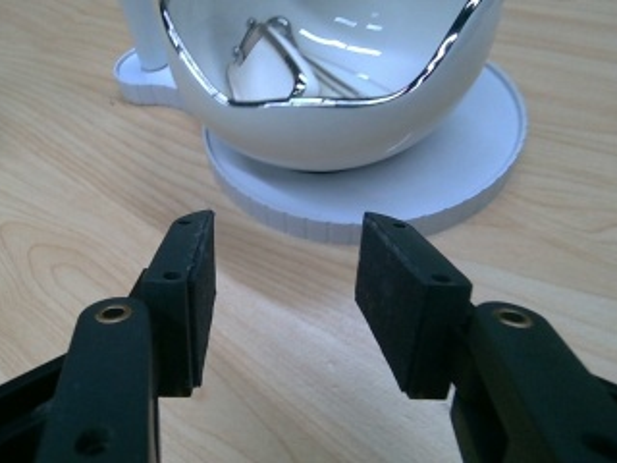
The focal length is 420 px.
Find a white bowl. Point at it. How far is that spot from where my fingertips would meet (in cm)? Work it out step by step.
Where the fingertips would meet: at (287, 255), depth: about 11.2 cm
White bowl: at (321, 81), depth: about 18.1 cm
Ahead = object depth - fingertip depth = 18.1 - 11.2 = 6.9 cm
Right of the fingertips: about 2.0 cm
Down from the fingertips: about -7.1 cm
Straight-line distance = sqrt(ahead^2 + right^2 + down^2) = sqrt(6.9^2 + 2.0^2 + (-7.1)^2) = 10.1 cm
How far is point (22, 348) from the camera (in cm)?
18.1
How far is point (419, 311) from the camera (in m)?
0.074
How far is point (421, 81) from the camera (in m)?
0.138
